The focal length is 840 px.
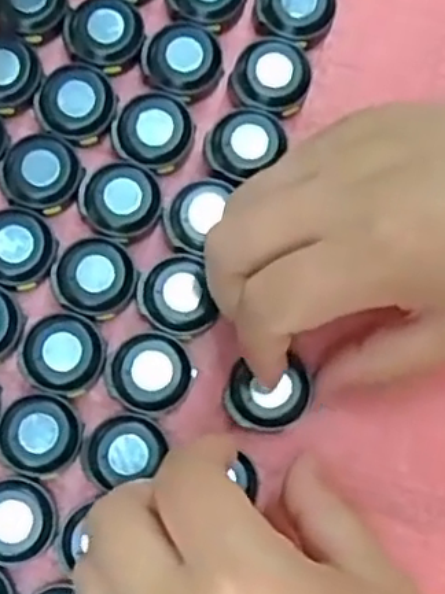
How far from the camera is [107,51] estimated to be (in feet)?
1.049

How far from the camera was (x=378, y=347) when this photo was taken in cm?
28.2

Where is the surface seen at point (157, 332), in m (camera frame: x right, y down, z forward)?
(-0.024, 0.013, 0.297)

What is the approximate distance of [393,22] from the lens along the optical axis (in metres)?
0.346

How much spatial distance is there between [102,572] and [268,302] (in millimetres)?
92

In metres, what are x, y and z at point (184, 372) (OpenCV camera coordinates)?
(-0.014, 0.027, 0.292)

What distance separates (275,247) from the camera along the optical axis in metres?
0.262

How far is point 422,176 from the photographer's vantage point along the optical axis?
254 mm

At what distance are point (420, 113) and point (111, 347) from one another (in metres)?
0.130

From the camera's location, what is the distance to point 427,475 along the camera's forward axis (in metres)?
0.304

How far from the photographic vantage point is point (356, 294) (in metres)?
0.247

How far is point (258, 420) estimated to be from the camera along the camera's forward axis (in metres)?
0.292

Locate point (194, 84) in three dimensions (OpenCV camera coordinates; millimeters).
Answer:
(-11, -80, 320)

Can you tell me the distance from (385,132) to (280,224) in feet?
0.149

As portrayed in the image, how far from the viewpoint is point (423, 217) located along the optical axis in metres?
0.247
